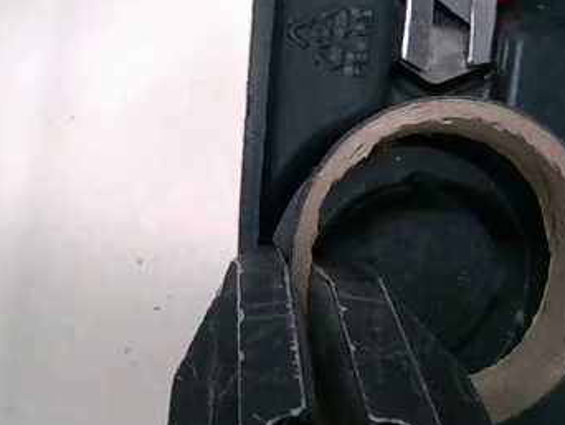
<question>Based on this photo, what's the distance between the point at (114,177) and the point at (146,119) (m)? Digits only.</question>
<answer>0.014</answer>
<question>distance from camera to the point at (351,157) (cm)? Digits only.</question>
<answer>11.6</answer>
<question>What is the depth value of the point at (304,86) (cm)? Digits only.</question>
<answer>11.9</answer>
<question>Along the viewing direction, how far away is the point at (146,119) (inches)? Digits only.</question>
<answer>5.4</answer>
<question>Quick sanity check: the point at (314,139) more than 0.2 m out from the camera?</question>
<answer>no</answer>
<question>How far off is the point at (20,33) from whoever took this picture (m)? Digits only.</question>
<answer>0.138</answer>
